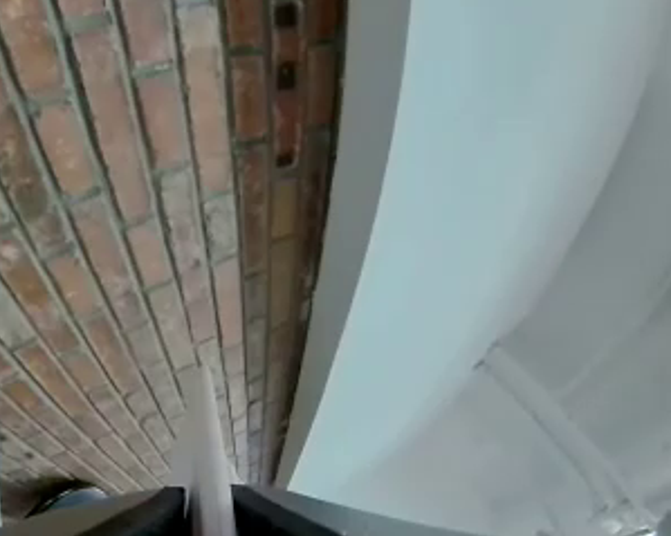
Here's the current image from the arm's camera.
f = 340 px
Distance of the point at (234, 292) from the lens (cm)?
About 60.8 cm from the camera.
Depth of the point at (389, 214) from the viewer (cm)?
It's 51.2 cm away.
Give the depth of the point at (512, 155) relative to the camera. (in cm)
Maybe 68.6 cm.
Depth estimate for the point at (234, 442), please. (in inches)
The camera is 40.5 in from the point at (234, 442).
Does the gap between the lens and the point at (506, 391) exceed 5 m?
no
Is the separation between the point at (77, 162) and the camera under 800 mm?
yes
